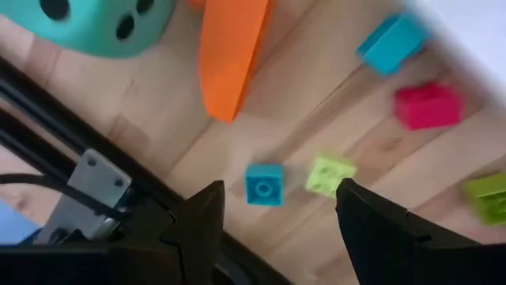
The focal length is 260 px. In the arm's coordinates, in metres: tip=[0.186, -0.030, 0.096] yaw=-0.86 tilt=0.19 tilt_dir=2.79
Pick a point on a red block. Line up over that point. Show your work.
Red block: at (428, 104)
Going straight down, the gripper lands at: (291, 108)
Error right in the picture ≈ 0.089 m
Error up in the picture ≈ 0.017 m
Picture right, in the arm's axes = (cos(yaw), sin(yaw)) = (cos(-0.86), sin(-0.86)) = (0.652, -0.758)
Picture up, in the arm's axes = (-sin(yaw), cos(yaw)) = (0.758, 0.652)
Move = error right × picture right + error up × picture up = 0.089 × (0.652, -0.758) + 0.017 × (0.758, 0.652) = (0.071, -0.056) m
New position = tip + move = (0.186, -0.030) + (0.071, -0.056) = (0.257, -0.086) m
Distance to move = √(0.071² + (-0.056)²) = 0.090 m
Lined up already (within 0.02 m)? 0.090 ≥ 0.02, so no
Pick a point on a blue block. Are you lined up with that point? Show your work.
Blue block: at (262, 184)
Going straight down, the gripper lands at: (291, 108)
Error right in the picture ≈ -0.020 m
Error up in the picture ≈ -0.062 m
Picture right, in the arm's axes = (cos(yaw), sin(yaw)) = (cos(-0.86), sin(-0.86)) = (0.652, -0.758)
Picture up, in the arm's axes = (-sin(yaw), cos(yaw)) = (0.758, 0.652)
Move = error right × picture right + error up × picture up = -0.020 × (0.652, -0.758) + (-0.062) × (0.758, 0.652) = (-0.060, -0.025) m
New position = tip + move = (0.186, -0.030) + (-0.060, -0.025) = (0.126, -0.055) m
Distance to move = √((-0.060)² + (-0.025)²) = 0.065 m
Lined up (within 0.02 m)? 0.065 ≥ 0.02, so no
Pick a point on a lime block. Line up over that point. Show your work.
Lime block: at (330, 174)
Going straight down, the gripper lands at: (291, 108)
Error right in the picture ≈ 0.036 m
Error up in the picture ≈ -0.047 m
Picture right, in the arm's axes = (cos(yaw), sin(yaw)) = (cos(-0.86), sin(-0.86)) = (0.652, -0.758)
Picture up, in the arm's axes = (-sin(yaw), cos(yaw)) = (0.758, 0.652)
Move = error right × picture right + error up × picture up = 0.036 × (0.652, -0.758) + (-0.047) × (0.758, 0.652) = (-0.012, -0.058) m
New position = tip + move = (0.186, -0.030) + (-0.012, -0.058) = (0.174, -0.088) m
Distance to move = √((-0.012)² + (-0.058)²) = 0.059 m
Lined up already (within 0.02 m)? 0.059 ≥ 0.02, so no
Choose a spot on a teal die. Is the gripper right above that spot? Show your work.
Teal die: at (95, 24)
Going straight down, the gripper lands at: (291, 108)
Error right in the picture ≈ -0.101 m
Error up in the picture ≈ 0.065 m
Picture right, in the arm's axes = (cos(yaw), sin(yaw)) = (cos(-0.86), sin(-0.86)) = (0.652, -0.758)
Picture up, in the arm's axes = (-sin(yaw), cos(yaw)) = (0.758, 0.652)
Move = error right × picture right + error up × picture up = -0.101 × (0.652, -0.758) + 0.065 × (0.758, 0.652) = (-0.017, 0.119) m
New position = tip + move = (0.186, -0.030) + (-0.017, 0.119) = (0.169, 0.089) m
Distance to move = √((-0.017)² + 0.119²) = 0.120 m
Lined up (within 0.02 m)? 0.120 ≥ 0.02, so no
